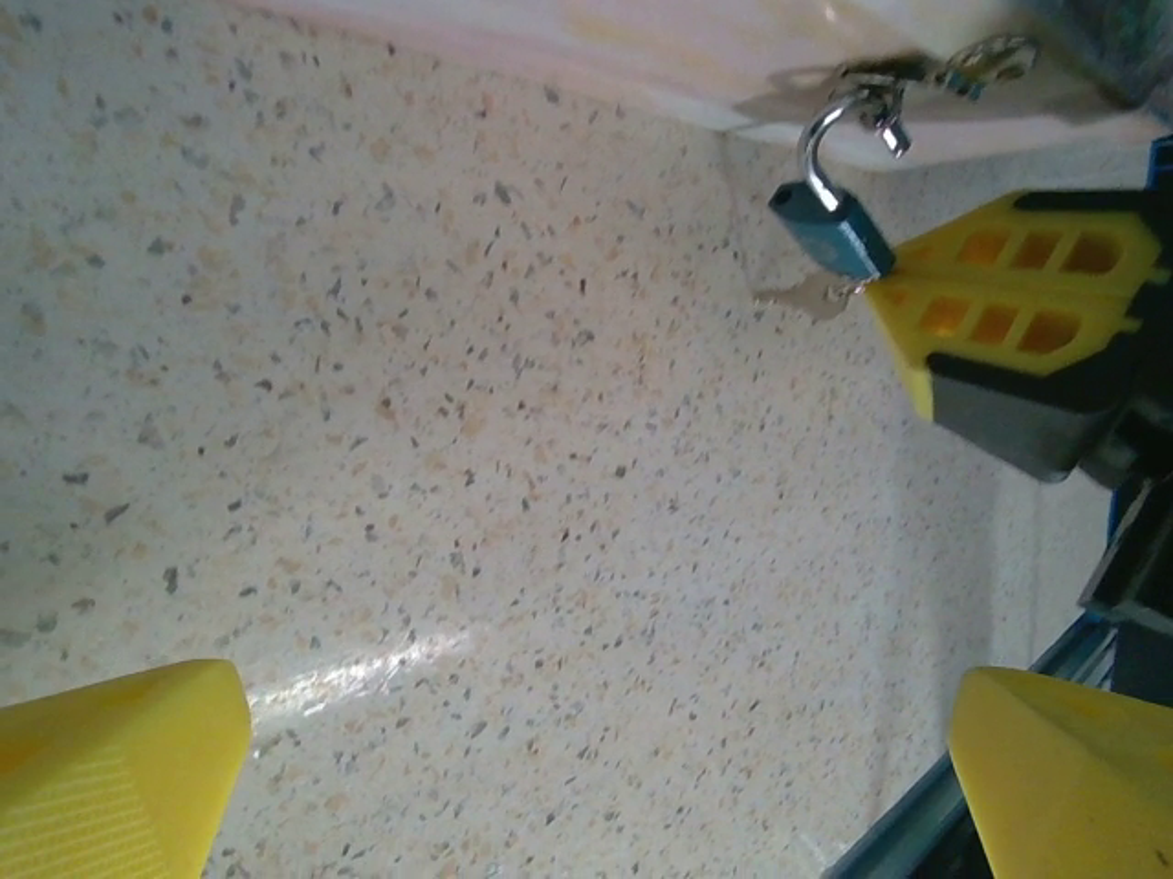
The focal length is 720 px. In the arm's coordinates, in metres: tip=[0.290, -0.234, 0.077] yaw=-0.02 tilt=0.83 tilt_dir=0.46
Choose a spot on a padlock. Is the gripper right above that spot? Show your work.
Padlock: at (834, 224)
Spot straight below the gripper: (364, 582)
Error right in the picture ≈ 0.097 m
Error up in the picture ≈ 0.074 m
Picture right, in the arm's axes = (cos(yaw), sin(yaw)) = (cos(-0.02), sin(-0.02)) = (1.000, -0.020)
Picture up, in the arm's axes = (-sin(yaw), cos(yaw)) = (0.020, 1.000)
Move = error right × picture right + error up × picture up = 0.097 × (1.000, -0.020) + 0.074 × (0.020, 1.000) = (0.098, 0.072) m
Goal = tip + move = (0.290, -0.234) + (0.098, 0.072) = (0.388, -0.162) m
Length of the move = √(0.098² + 0.072²) = 0.122 m
Lined up (within 0.02 m)? 0.122 ≥ 0.02, so no
